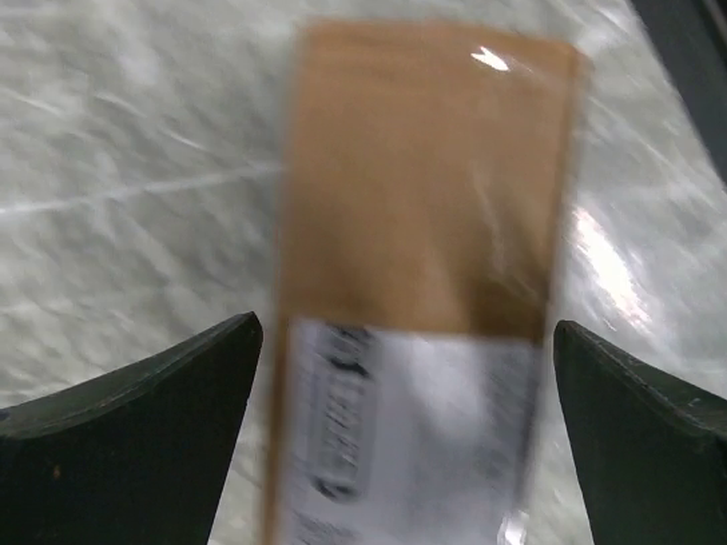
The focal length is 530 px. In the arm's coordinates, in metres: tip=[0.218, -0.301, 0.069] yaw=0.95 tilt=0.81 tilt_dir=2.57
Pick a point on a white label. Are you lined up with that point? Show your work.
White label: pixel (402, 474)
Where the gripper would land if lowered vertically: (405, 332)
Gap right in the image ≈ 0.001 m
Gap up in the image ≈ -0.032 m
Image right, in the arm's axes = (cos(yaw), sin(yaw)) = (cos(0.95), sin(0.95)) = (0.582, 0.813)
Image up, in the arm's axes = (-sin(yaw), cos(yaw)) = (-0.813, 0.582)
Move = gap right × image right + gap up × image up = 0.001 × (0.582, 0.813) + (-0.032) × (-0.813, 0.582) = (0.027, -0.018) m
Goal = tip + move = (0.218, -0.301) + (0.027, -0.018) = (0.245, -0.319) m
Distance to move = √(0.027² + (-0.018)²) = 0.032 m
Lined up (within 0.02 m)? 0.032 ≥ 0.02, so no
